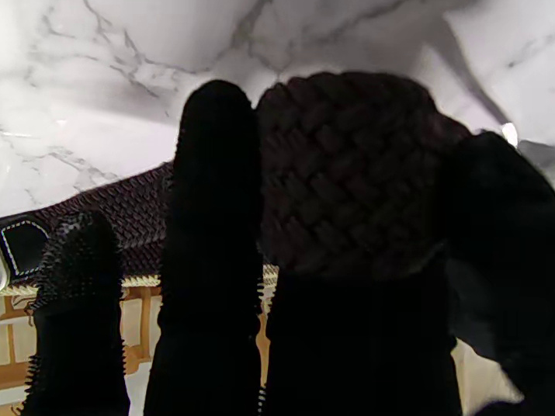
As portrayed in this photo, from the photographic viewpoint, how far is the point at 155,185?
194mm

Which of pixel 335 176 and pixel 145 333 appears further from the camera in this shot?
pixel 145 333

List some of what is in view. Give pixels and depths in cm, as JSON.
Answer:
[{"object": "braided strap", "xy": [348, 170], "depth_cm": 8.0}]

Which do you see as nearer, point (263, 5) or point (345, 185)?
point (345, 185)

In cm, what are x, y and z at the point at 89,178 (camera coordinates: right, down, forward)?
(-8.7, -1.4, 19.9)

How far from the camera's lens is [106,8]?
99 millimetres

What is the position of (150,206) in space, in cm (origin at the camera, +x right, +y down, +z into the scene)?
(-5.8, -0.1, 19.5)

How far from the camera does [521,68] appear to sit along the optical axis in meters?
0.148

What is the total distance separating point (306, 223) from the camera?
84mm

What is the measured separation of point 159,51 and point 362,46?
0.192ft

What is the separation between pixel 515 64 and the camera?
14.4 cm

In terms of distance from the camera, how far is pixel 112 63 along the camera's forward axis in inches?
4.66

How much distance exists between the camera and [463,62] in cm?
14.0

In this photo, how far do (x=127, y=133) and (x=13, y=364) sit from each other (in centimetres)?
58.3

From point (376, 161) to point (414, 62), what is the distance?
75 mm

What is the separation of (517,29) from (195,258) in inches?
4.57

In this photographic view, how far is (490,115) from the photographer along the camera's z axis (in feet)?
0.610

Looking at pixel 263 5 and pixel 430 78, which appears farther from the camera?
pixel 430 78
